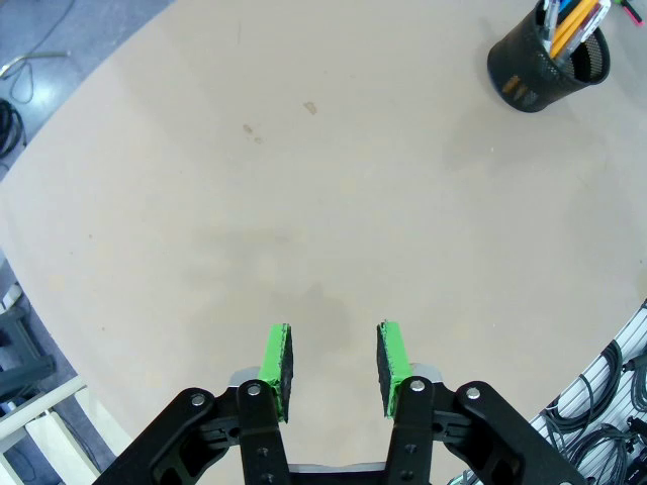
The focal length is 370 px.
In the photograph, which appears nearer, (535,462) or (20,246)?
(535,462)

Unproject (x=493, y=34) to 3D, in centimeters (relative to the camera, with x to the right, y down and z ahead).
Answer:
(17.2, -21.4, 29.7)

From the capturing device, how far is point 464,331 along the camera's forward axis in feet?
1.067

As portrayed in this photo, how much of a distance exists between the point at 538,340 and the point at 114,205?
0.446 meters

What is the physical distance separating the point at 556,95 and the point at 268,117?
25.8 centimetres

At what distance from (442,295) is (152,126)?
313mm

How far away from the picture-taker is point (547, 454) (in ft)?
0.221

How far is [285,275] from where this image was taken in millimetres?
320

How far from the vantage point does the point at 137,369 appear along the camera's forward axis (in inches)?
12.95

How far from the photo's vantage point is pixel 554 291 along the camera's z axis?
0.322m

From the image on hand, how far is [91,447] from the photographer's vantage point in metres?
1.056

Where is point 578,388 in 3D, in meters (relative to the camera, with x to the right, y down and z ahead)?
(0.434, 0.240, 0.482)

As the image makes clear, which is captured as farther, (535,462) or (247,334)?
(247,334)

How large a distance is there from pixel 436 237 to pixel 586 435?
0.564 metres

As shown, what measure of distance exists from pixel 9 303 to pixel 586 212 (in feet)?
5.408

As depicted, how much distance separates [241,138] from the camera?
0.309 meters

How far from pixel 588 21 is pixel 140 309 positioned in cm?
47.4

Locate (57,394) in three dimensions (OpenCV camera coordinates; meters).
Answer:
(-0.821, 0.454, 0.853)

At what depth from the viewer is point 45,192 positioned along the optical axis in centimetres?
31.2

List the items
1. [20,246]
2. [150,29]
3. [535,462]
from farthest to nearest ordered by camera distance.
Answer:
1. [20,246]
2. [150,29]
3. [535,462]

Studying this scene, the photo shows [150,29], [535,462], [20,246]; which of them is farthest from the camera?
[20,246]

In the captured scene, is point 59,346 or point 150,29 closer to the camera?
point 150,29

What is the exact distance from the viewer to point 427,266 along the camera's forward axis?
0.319m
